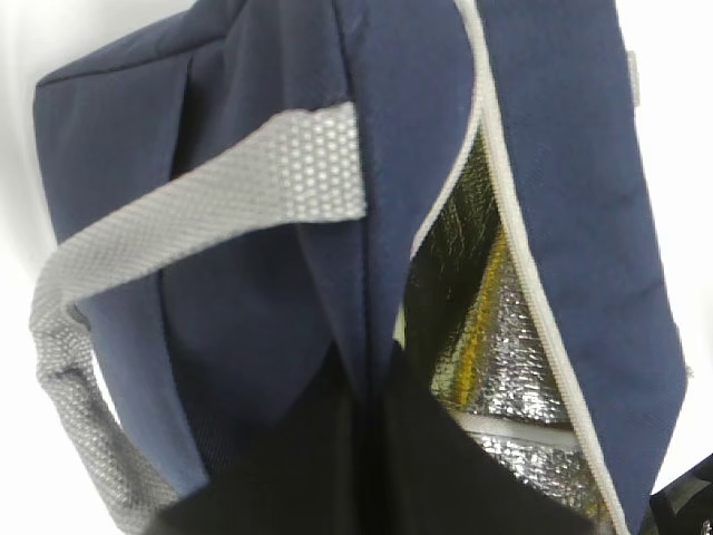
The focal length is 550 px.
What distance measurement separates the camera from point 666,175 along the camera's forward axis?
0.43m

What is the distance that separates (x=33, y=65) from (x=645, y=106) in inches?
15.93

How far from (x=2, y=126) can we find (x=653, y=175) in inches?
16.71

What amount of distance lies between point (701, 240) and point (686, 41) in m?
0.16

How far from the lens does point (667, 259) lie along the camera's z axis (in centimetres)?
42.9

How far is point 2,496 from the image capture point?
0.25m

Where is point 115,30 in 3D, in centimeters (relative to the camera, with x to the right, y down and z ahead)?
(-11.7, -10.6, 26.8)

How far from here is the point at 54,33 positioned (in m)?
0.26

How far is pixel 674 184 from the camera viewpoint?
43.4cm

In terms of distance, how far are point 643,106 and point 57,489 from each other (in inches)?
17.72

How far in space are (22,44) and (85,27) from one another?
1.11 inches

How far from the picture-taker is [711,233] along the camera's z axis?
0.45m

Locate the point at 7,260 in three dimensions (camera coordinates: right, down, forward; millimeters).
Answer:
(-158, 5, 251)

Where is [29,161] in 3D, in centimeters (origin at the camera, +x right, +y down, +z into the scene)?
(-15.0, -4.1, 25.3)

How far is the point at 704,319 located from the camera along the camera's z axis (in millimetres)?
447

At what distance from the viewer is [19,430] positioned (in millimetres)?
252

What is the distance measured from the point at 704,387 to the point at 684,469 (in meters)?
0.07

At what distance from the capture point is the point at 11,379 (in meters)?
0.25
